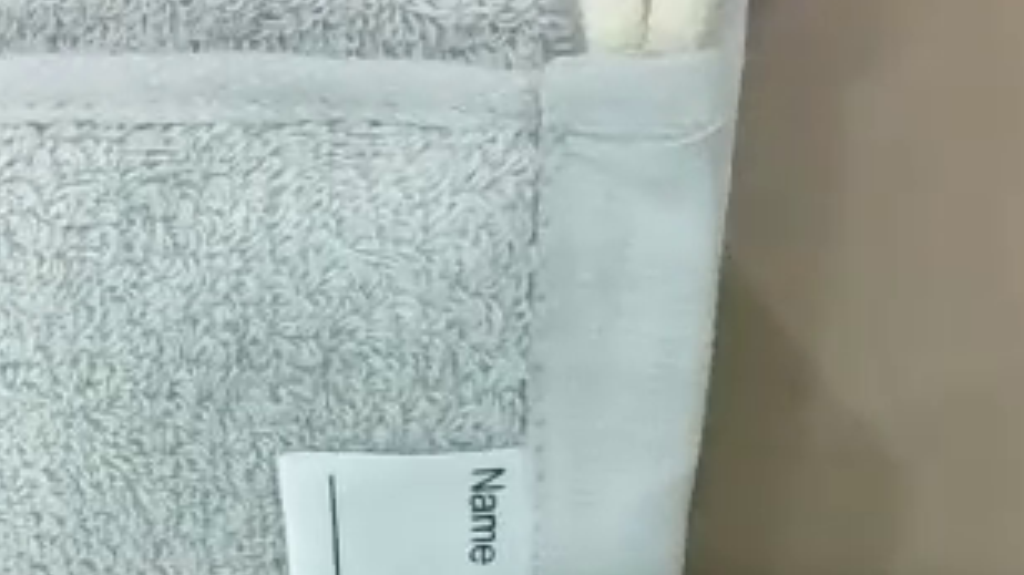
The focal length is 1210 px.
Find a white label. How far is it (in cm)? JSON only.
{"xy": [403, 566], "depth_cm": 13.4}
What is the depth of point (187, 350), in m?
0.12
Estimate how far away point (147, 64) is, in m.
0.11
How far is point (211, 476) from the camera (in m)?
0.13
